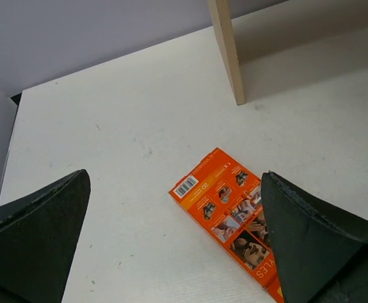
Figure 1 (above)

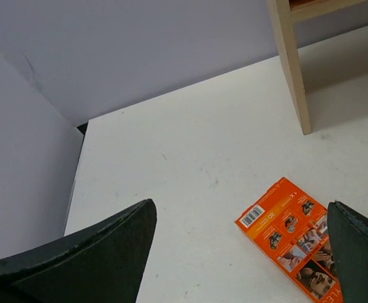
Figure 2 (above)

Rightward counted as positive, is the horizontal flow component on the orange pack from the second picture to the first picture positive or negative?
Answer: Negative
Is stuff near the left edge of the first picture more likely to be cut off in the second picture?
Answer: No
